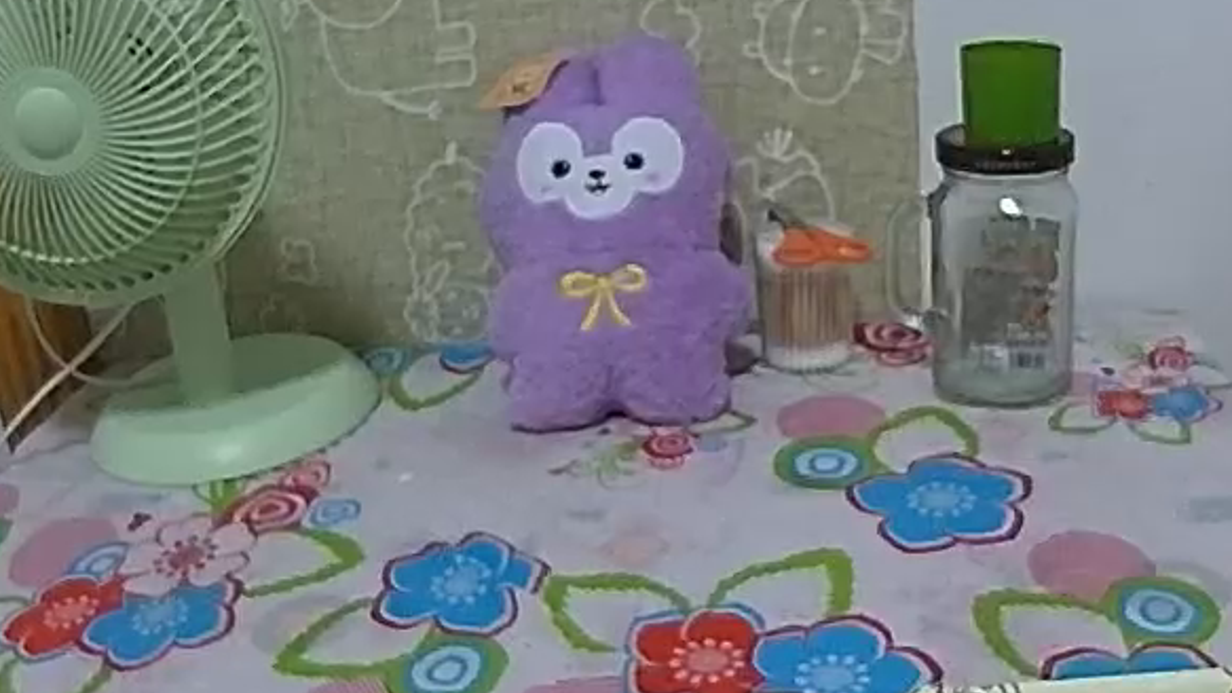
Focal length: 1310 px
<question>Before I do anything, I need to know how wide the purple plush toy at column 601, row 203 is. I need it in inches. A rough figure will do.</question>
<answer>Approximately 5 in.</answer>
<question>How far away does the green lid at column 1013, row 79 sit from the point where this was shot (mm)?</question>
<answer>Approximately 627 mm.</answer>
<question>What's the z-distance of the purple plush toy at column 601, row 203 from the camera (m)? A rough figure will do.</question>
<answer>Approximately 0.68 m.</answer>
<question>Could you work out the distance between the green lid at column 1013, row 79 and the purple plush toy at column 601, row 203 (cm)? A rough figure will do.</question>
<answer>Approximately 22 cm.</answer>
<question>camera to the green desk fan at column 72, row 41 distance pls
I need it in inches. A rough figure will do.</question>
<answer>Approximately 20 in.</answer>
